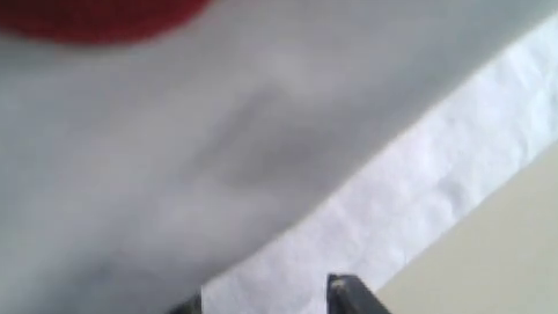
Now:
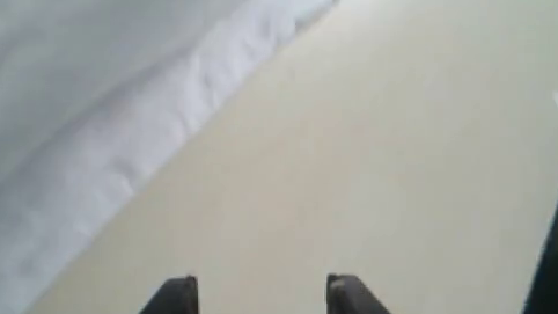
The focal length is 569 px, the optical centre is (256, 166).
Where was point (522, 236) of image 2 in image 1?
out of view
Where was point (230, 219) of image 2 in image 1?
out of view
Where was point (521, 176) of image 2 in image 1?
out of view
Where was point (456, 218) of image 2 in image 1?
out of view
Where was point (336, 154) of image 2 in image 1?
out of view
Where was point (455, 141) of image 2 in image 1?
out of view
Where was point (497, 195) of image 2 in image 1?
out of view
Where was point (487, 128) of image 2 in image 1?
out of view
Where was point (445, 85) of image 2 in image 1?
out of view
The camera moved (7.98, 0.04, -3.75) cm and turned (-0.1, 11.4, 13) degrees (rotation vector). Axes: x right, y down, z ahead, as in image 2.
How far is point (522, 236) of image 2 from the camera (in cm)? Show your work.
In image 1: out of view, so can't triangulate
Depth by eye ≈ 35.0 cm
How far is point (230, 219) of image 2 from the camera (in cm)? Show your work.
In image 1: out of view, so can't triangulate
Depth by eye ≈ 23.0 cm
